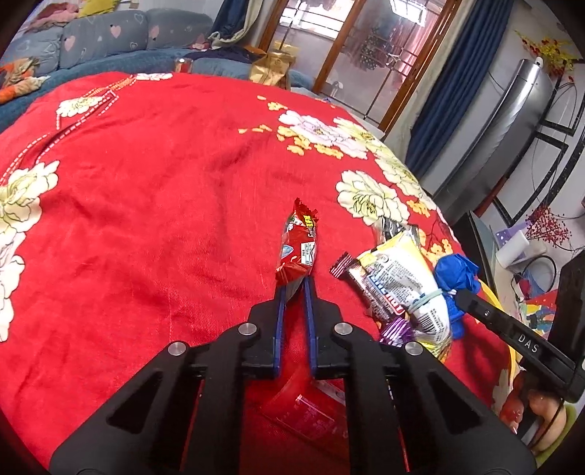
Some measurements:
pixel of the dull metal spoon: Not in frame
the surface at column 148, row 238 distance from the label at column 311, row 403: 14 cm
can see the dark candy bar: Yes
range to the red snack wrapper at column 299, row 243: 14 cm
